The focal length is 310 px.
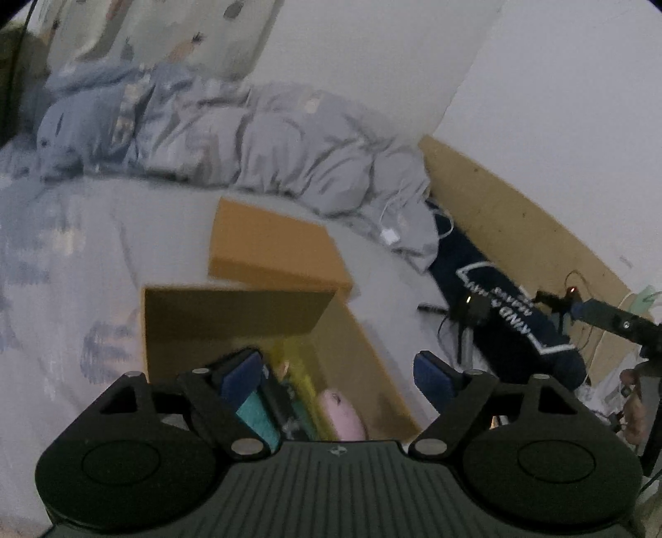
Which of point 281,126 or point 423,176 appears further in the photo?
point 423,176

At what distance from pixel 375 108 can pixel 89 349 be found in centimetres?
144.3

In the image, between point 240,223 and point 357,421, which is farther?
point 240,223

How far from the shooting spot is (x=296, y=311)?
454mm

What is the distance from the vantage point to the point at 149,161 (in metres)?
0.634

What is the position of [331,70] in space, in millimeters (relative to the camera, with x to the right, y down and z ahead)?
(-55, -938, 1114)

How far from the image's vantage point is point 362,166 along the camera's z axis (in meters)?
0.992

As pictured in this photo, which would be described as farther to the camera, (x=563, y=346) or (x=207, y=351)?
(x=563, y=346)

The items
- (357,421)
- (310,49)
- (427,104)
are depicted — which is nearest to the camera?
(357,421)

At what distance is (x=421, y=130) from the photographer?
1.448 m

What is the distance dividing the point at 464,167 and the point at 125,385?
1422 mm

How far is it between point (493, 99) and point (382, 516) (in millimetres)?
1601

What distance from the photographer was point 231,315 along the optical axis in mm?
392

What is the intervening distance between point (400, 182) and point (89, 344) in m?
1.101

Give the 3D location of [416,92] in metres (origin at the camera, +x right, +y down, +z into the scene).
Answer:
(0.366, -0.958, 1.296)

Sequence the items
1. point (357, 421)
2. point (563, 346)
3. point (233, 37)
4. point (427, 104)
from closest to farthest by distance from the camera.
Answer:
point (357, 421) → point (563, 346) → point (233, 37) → point (427, 104)

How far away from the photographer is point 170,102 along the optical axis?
0.714m

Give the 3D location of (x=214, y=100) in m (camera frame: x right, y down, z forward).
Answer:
(-0.477, -0.673, 0.910)

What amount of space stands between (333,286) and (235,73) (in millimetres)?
1037

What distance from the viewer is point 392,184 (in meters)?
1.113

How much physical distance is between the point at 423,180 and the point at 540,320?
2.362ft

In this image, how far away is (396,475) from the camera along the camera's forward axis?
5.1cm

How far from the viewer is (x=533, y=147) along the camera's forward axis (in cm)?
98.0
